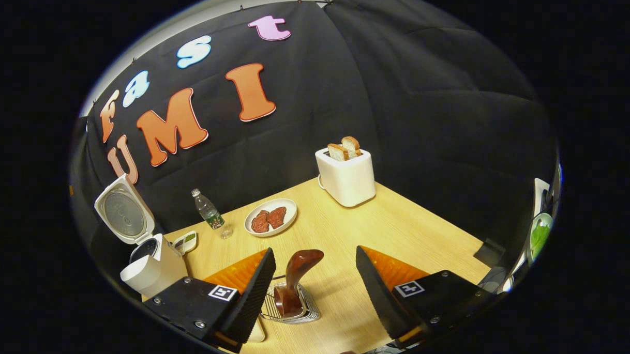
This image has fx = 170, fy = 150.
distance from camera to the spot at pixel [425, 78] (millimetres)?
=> 437 mm
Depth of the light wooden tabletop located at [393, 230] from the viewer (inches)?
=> 13.3 in
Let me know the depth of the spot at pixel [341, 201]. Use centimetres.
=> 47.1 cm
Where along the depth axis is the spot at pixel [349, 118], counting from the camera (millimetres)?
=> 778 mm
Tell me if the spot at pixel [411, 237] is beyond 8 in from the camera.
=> Yes
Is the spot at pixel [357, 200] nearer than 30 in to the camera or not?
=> Yes
